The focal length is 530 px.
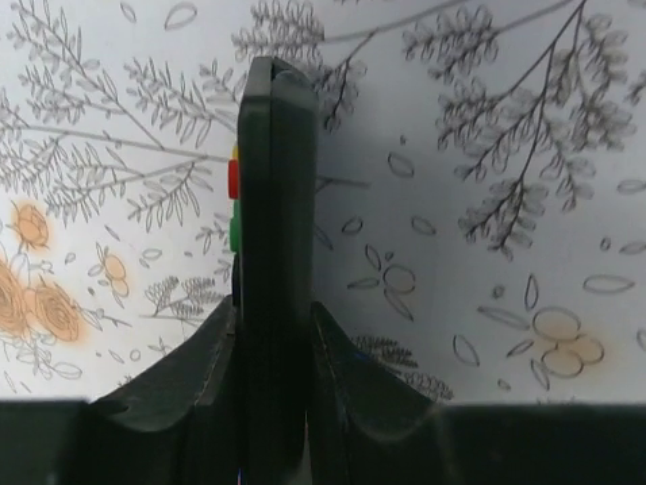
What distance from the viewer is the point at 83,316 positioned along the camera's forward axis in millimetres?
207

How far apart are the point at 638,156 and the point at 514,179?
22mm

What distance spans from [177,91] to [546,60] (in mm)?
92

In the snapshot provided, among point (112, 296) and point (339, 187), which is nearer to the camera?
point (339, 187)

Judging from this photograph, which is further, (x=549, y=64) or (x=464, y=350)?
(x=464, y=350)

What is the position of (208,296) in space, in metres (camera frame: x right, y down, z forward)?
(-0.037, 0.017, 0.169)

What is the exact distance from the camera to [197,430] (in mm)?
58

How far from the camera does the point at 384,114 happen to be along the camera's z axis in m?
0.121

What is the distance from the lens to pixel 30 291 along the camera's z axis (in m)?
0.218

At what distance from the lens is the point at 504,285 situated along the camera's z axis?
124mm

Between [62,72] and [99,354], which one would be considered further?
[99,354]

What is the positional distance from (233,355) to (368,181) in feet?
0.179

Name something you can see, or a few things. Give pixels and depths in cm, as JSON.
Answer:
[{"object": "remote control", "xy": [269, 189], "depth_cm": 8.4}]

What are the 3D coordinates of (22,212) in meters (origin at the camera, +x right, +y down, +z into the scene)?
(-0.118, -0.012, 0.199)

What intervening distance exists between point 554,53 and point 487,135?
0.76 inches

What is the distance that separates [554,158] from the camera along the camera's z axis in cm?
10.9

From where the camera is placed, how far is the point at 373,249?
13.6 centimetres

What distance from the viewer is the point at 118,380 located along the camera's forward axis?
0.212 m
